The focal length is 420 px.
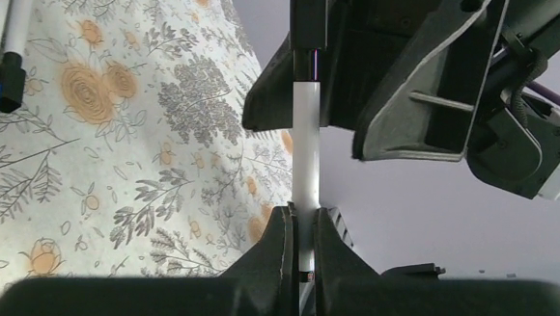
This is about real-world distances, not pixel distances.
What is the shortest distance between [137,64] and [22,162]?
0.149 m

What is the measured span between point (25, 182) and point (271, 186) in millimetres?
314

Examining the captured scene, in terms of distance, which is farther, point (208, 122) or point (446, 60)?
point (208, 122)

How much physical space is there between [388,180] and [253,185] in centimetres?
32.2

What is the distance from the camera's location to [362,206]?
73.0 cm

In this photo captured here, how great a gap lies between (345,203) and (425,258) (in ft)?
0.571

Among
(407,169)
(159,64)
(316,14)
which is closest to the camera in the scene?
(316,14)

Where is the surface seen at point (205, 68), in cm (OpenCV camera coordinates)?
(-8.1, -9.7, 46.1)

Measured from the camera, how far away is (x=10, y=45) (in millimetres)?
237

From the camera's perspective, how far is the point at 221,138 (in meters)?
0.438

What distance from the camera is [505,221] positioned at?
2.203 feet

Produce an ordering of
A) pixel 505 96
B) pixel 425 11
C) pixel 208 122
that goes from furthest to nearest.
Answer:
1. pixel 208 122
2. pixel 505 96
3. pixel 425 11

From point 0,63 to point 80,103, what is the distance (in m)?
0.055

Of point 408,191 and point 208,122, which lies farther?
point 408,191

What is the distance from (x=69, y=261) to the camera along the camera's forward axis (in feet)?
0.755

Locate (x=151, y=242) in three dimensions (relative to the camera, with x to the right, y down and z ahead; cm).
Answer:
(-8.8, 5.8, 29.1)

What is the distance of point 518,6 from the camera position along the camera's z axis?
23.0cm

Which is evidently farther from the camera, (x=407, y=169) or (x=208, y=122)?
(x=407, y=169)

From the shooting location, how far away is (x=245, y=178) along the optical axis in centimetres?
45.7

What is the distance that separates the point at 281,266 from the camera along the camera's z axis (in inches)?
3.51

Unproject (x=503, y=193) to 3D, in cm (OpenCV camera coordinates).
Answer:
(37.1, 5.9, 66.1)

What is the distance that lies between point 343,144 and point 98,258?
1.693 feet

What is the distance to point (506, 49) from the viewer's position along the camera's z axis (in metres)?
0.250
